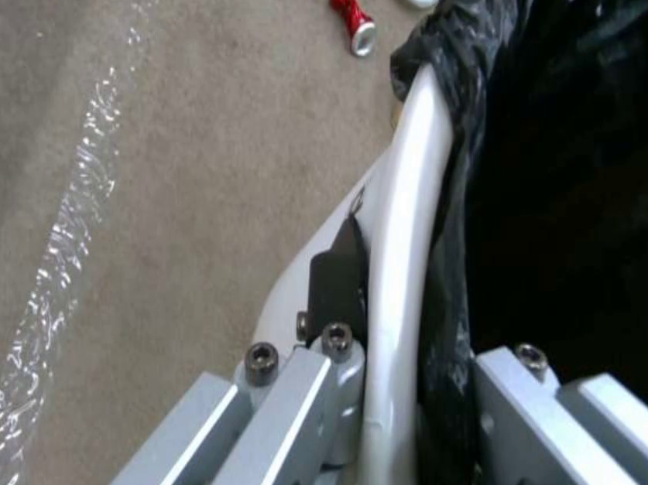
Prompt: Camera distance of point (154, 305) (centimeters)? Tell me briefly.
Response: 47.4 centimetres from the camera.

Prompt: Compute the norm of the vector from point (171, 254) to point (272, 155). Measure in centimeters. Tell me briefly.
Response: About 19.7 centimetres.

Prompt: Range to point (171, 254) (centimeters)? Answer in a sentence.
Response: The camera is 50.0 centimetres from point (171, 254).

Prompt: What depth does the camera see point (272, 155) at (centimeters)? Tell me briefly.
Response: 60.7 centimetres from the camera.

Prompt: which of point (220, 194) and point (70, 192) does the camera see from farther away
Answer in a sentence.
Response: That's point (220, 194).

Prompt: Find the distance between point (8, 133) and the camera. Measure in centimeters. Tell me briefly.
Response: Somewhere near 45.7 centimetres.

